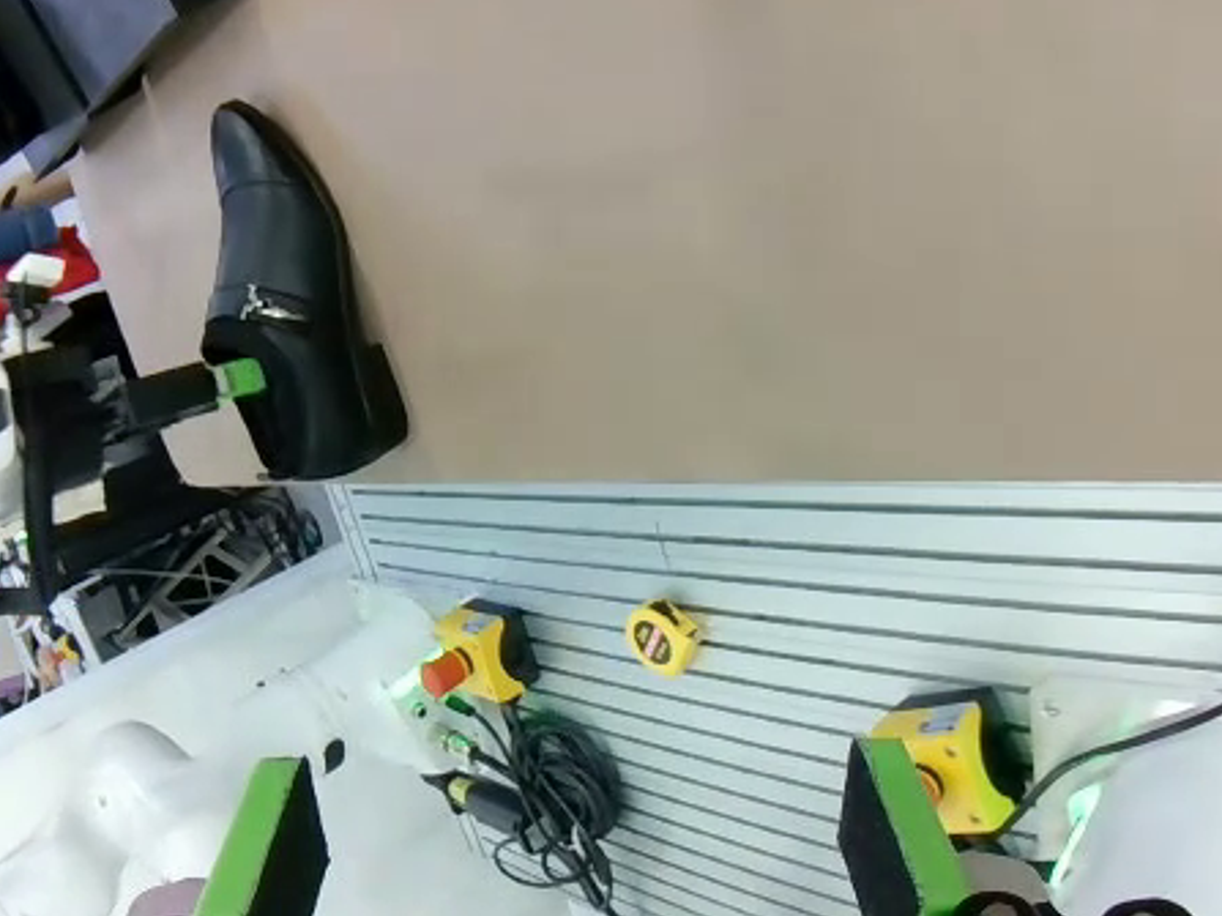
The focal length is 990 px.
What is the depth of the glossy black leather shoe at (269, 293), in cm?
67.5
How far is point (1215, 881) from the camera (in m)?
0.416
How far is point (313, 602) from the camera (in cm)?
217.5
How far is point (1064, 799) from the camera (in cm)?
53.9
